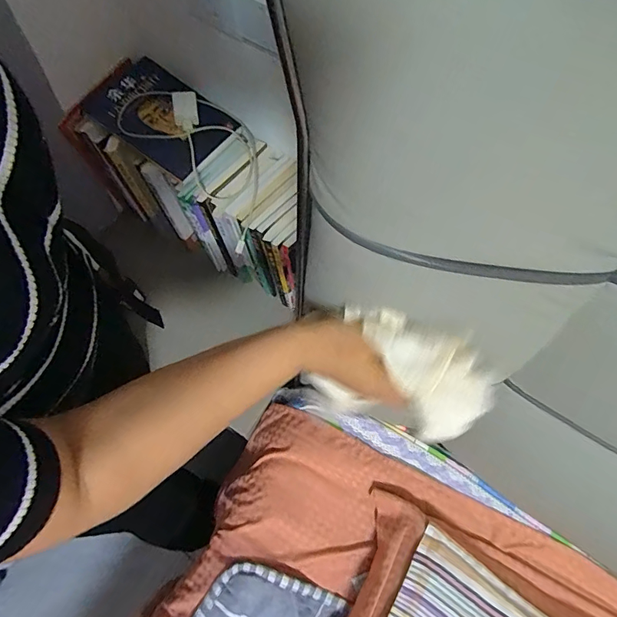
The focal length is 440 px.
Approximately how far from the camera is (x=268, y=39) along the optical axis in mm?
595

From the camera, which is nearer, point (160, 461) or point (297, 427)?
point (160, 461)

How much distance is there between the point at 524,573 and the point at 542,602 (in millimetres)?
38

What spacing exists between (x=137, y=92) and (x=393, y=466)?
78.8cm

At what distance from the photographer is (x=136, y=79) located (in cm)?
81.3

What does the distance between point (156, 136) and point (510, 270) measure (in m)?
0.674

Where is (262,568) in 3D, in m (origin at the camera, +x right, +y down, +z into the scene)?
(-0.070, 0.396, 0.677)

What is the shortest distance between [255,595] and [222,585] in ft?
0.182

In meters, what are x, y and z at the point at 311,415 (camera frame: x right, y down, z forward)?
(0.005, 0.187, 0.777)

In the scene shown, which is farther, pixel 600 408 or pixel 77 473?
pixel 600 408

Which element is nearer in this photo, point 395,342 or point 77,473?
point 77,473

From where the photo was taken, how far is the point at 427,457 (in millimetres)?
735

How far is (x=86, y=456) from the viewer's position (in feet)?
1.061

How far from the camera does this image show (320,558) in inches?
27.87

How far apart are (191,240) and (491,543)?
0.803 metres

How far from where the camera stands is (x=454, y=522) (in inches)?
27.52

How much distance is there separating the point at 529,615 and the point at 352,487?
0.287 metres

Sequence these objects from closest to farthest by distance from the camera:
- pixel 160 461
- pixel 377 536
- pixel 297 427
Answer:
pixel 160 461 → pixel 377 536 → pixel 297 427

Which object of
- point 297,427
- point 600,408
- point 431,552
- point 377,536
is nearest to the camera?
point 600,408

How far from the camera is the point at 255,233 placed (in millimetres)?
745

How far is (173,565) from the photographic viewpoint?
1358 mm

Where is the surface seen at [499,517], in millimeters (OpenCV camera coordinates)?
(301, 329, 698)

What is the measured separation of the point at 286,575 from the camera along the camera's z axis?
675mm
